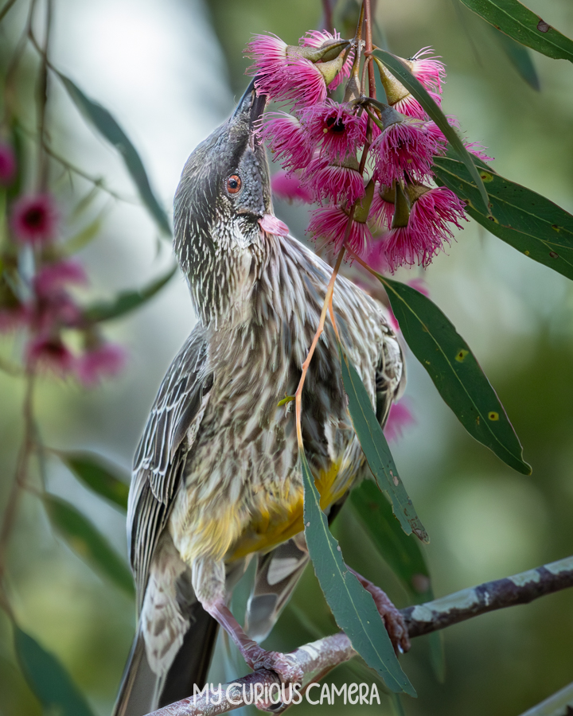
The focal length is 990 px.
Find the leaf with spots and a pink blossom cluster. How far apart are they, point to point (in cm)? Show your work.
Leaf with spots: at (347, 593), depth: about 46.8 cm
Pink blossom cluster: at (344, 143), depth: about 44.7 cm
Difference across the image: about 20.8 cm
Depth difference = 46.8 - 44.7 = 2.1 cm
Distance = sqrt(difference across the image^2 + depth difference^2) = sqrt(20.8^2 + 2.1^2) = 20.9 cm
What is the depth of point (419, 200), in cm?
46.3
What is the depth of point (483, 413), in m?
0.496
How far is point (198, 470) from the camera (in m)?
0.607
